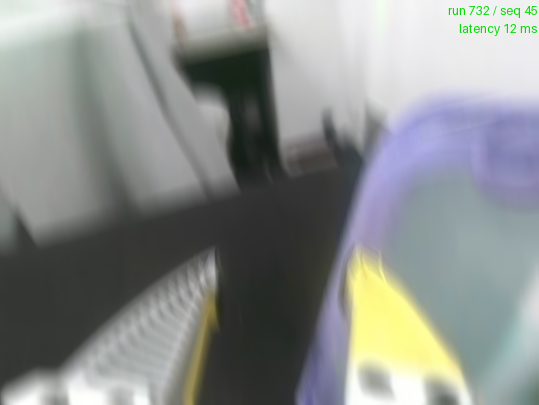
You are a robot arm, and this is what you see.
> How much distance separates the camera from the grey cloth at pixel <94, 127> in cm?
55.8 cm
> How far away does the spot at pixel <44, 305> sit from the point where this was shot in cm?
40.9 cm
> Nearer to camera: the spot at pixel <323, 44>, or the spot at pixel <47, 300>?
The spot at pixel <47, 300>
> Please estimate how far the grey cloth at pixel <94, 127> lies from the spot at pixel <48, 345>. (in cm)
31.3 cm
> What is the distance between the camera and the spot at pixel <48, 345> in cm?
36.4 cm
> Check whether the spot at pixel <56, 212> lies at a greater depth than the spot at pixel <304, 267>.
Yep
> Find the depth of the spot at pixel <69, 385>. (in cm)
6.6 cm
